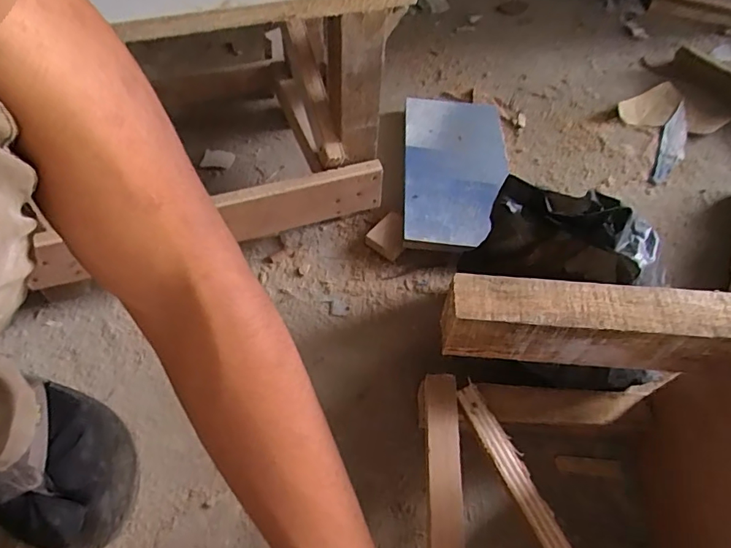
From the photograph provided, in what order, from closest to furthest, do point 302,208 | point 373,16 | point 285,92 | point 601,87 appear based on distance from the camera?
point 373,16 < point 302,208 < point 285,92 < point 601,87

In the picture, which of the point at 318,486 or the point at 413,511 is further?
the point at 413,511

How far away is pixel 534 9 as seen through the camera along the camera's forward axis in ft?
2.945

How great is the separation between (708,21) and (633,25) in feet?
0.462

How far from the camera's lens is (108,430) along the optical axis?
43.6 centimetres

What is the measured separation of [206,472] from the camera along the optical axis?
438mm

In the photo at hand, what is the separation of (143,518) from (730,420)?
483 mm

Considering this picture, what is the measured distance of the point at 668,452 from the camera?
1.355 feet

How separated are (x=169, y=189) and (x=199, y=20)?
0.211m

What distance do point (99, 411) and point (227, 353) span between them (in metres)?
0.279

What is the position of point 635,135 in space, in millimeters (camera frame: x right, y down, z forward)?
(393, -202, 717)

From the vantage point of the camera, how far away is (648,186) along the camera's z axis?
0.662 metres

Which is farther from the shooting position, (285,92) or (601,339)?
(285,92)

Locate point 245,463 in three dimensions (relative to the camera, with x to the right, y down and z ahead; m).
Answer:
(-0.063, 0.100, 0.260)

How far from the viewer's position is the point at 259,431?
0.253 meters

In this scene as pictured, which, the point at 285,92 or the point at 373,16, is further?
the point at 285,92

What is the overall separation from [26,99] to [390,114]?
610 mm

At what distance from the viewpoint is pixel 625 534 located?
424 millimetres

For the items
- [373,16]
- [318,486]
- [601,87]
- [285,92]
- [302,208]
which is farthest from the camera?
[601,87]

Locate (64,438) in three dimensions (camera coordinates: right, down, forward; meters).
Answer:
(-0.253, 0.138, 0.414)

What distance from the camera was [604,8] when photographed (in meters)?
0.912

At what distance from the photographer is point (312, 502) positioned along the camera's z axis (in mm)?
269

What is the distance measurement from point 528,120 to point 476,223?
262 millimetres
